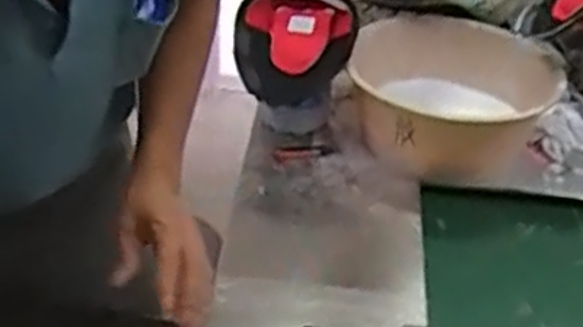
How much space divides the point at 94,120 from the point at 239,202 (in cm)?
33.0

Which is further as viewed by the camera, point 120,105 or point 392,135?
point 392,135

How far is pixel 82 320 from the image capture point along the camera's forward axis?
0.933 meters

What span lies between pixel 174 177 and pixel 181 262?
0.348ft

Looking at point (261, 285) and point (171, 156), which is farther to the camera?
point (261, 285)

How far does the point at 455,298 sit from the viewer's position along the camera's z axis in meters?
1.060

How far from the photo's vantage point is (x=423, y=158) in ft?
3.887

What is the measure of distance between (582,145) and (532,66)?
136mm

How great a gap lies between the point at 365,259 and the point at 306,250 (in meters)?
0.077

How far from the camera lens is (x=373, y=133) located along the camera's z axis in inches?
47.96

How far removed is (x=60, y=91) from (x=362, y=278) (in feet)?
1.654

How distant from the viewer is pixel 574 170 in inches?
49.09

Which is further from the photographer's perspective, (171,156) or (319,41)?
(319,41)

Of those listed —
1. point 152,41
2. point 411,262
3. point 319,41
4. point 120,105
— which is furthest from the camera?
point 319,41

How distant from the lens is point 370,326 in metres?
0.976

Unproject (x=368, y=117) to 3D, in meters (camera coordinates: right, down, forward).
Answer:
(0.106, -0.063, 1.222)

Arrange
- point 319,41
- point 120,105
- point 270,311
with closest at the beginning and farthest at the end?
point 120,105
point 270,311
point 319,41

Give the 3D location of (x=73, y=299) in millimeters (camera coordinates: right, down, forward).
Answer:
(-223, 140, 922)

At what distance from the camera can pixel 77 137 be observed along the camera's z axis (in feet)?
2.917

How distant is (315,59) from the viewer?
1247 millimetres

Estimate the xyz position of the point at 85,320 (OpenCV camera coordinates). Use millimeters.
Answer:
(-214, 163, 933)

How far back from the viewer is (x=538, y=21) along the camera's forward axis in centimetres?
121.4

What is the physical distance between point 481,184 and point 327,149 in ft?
0.727
